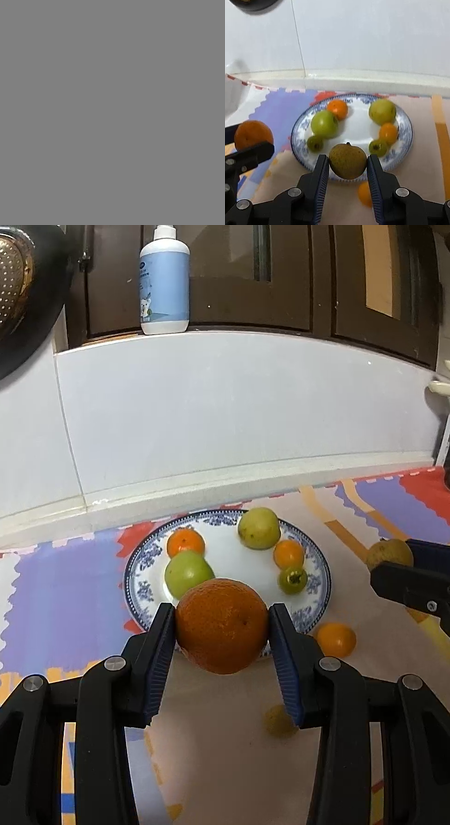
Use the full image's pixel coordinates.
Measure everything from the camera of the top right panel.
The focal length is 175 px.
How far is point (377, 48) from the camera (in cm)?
34.2
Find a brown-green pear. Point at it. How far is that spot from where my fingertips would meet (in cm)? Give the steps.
Where the fingertips would meet: at (349, 160), depth ≈ 12.9 cm
Brown-green pear: at (348, 160), depth ≈ 11.0 cm
Ahead = object depth − fingertip depth = 11.0 − 12.9 = -1.9 cm
Right of the fingertips ≈ -0.1 cm
Down from the fingertips ≈ -0.5 cm
Straight-line distance = √(ahead² + right² + down²) = √((-1.9)² + (-0.1)² + (-0.5)²) = 2.0 cm
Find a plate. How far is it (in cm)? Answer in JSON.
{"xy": [404, 144], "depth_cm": 26.5}
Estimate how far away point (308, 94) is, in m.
0.420
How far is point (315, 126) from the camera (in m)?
0.288
